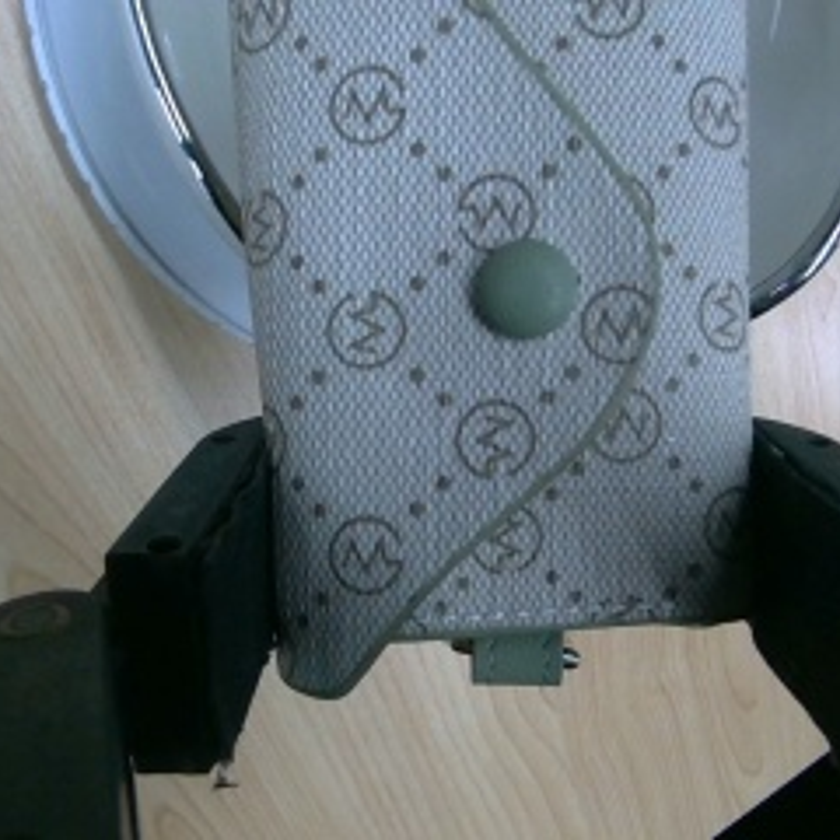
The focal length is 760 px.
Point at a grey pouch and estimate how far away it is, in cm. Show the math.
Position in the image: (491, 316)
Opposite edges: (260, 348), (743, 338)
Apparent span = sqrt((743 - 260)^2 + (348 - 338)^2) = 483 px
Actual span: about 5.0 cm
Distance = focal length * actual span / apparent span = 760 * 5.0 / 483 = 7.9 cm
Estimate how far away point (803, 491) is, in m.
0.08
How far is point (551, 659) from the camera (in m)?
0.08
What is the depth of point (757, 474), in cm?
8.3
